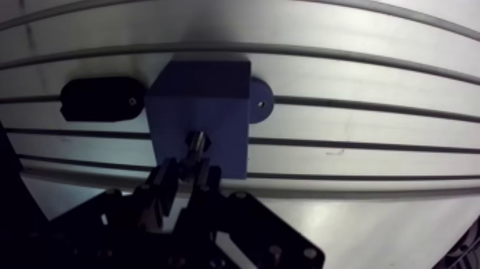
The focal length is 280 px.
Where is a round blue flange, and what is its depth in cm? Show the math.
Location: (262, 101)
Endpoints: (261, 80), (261, 121)
Size in the image = 121 - 80 = 41 px
Real size: about 3.8 cm
Distance from the camera = focal length * real size / size in the image = 280 * 3.8 / 41 = 26.0 cm
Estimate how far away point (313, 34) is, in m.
0.214
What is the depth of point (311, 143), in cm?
28.9
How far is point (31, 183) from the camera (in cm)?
34.6
